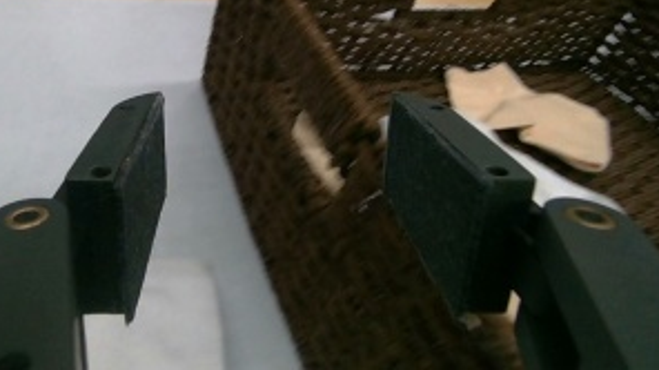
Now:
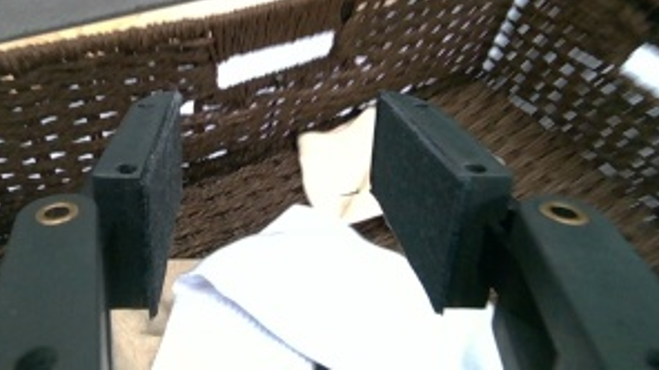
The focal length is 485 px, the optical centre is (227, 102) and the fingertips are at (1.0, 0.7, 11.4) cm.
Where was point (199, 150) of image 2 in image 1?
[380, 55]
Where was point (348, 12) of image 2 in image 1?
out of view
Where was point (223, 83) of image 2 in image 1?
[417, 5]
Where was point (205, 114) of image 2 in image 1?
[400, 24]
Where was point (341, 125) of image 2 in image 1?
[478, 71]
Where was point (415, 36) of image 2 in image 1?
[552, 13]
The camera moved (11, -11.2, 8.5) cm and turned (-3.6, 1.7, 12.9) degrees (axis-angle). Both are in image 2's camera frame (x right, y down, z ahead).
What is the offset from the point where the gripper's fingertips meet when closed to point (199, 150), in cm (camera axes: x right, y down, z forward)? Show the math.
In image 1: (380, 55)
Lens distortion: small
With the camera's turn undone = (380, 55) rotated by (3.6, -1.7, -12.9) degrees = (348, -7)
Disparity in y = -7 - 150 = -157 px
Pixels from centre = -7 - 102 = -109 px
Depth = (focal length * move down - pixels from centre * move ahead) / disparity = (485 * (-11.2) - (-109) * 8.5) / (-157) = (-5432 - (-926.5)) / (-157) = -4505.5 / (-157) = 28.7 cm
Right of the camera = (x - centre x) * depth / focal length = (199 - 227) * 28.7 / 485 = -1.7 cm
Down from the camera = (y - centre y) * depth / focal length = (150 - 102) * 28.7 / 485 = 2.8 cm
From the fingertips = (right, down, depth) - fingertips = (-1.7, 2.8, 28.7) - (1.0, 0.7, 11.4) = (-2.7, 2.1, 17.3) cm
Is that point where the fingertips would close? no
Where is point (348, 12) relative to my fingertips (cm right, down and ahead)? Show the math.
In image 1: out of view, so can't triangulate
Depth by eye ≈ 27.7 cm
Right of the camera = (x - centre x) * depth / focal length = (348 - 227) * 27.7 / 485 = 6.9 cm
Down from the camera = (y - centre y) * depth / focal length = (12 - 102) * 27.7 / 485 = -5.1 cm
From the fingertips = (right, down, depth) - fingertips = (6.9, -5.1, 27.7) - (1.0, 0.7, 11.4) = (5.9, -5.8, 16.3) cm
Is that point where the fingertips would close? no
